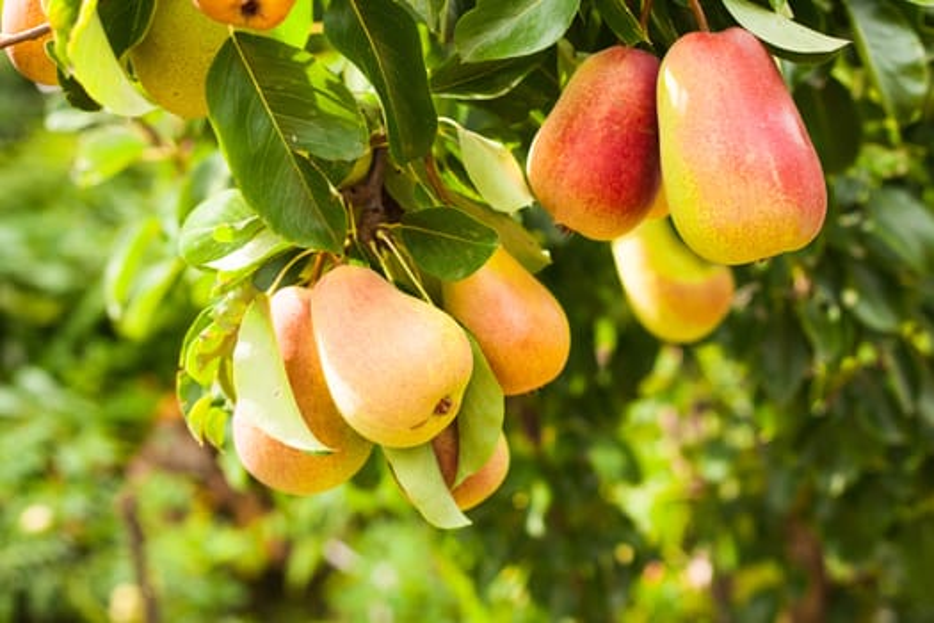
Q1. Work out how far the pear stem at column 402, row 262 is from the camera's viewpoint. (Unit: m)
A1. 0.759 metres.

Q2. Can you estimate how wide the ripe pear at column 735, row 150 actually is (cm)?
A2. 5.4 centimetres, roughly.

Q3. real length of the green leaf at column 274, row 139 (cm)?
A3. About 8.6 centimetres, I think.

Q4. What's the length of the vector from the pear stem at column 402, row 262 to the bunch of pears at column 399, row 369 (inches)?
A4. Looks like 3.0 inches.

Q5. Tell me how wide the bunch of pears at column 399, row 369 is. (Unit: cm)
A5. Probably around 13.4 centimetres.

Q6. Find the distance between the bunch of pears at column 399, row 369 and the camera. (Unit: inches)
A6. 27.3 inches.

